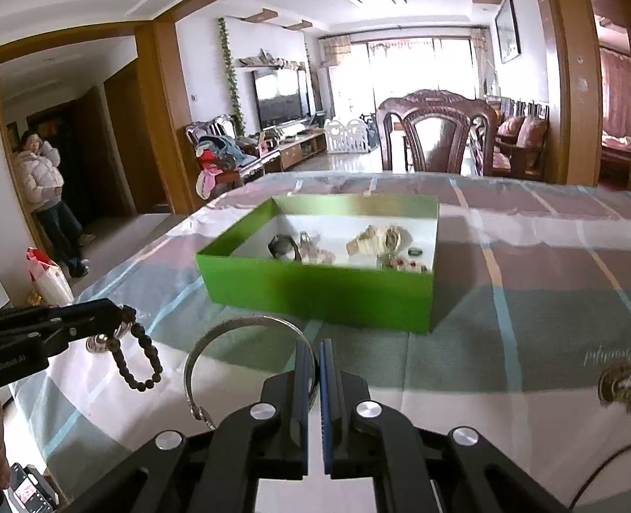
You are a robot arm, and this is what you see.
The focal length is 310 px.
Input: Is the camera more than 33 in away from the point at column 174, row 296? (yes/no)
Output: no
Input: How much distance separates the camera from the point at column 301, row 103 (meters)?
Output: about 5.126 m
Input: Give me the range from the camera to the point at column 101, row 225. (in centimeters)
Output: about 377.1 cm
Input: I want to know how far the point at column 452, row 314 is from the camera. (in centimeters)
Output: about 31.0 cm
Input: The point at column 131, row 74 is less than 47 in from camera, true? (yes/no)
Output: no
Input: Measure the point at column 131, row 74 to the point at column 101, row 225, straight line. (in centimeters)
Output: about 220.1 cm
